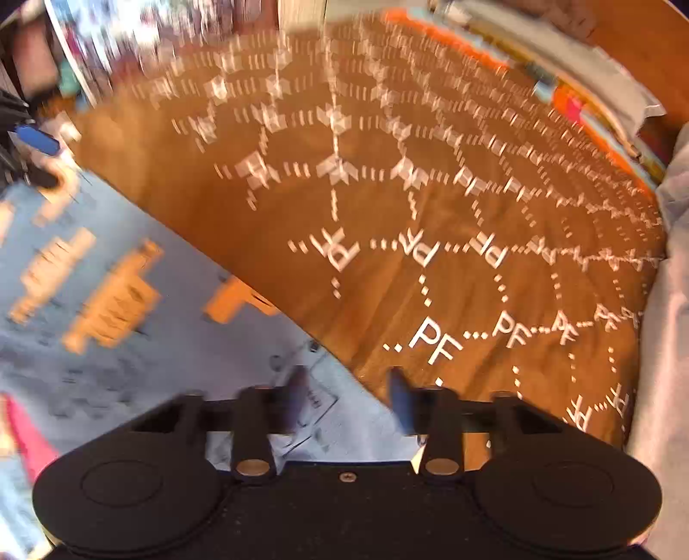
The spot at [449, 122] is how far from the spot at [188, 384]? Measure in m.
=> 0.385 m or so.
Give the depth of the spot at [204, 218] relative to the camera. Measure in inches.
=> Looks like 8.9 in.
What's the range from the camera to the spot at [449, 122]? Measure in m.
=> That's 0.342 m.
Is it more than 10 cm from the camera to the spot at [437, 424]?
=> Nope
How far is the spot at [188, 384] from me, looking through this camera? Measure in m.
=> The camera is 0.171 m from the spot at [188, 384].
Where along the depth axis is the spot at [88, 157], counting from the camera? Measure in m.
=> I'd estimate 0.224 m.
